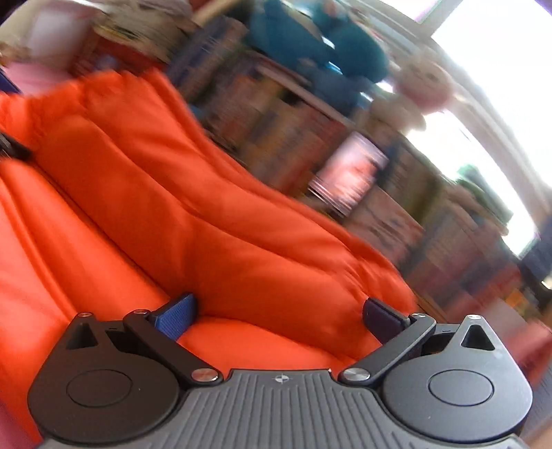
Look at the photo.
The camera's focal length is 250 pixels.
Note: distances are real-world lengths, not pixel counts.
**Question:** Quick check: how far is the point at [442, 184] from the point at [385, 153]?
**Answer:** 0.135 m

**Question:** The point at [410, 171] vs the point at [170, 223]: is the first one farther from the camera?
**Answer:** Yep

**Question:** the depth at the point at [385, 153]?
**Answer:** 0.450 m

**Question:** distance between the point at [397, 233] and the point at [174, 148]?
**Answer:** 0.383 m

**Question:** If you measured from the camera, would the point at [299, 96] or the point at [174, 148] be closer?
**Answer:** The point at [174, 148]

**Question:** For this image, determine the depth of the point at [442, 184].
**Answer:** 0.444 m

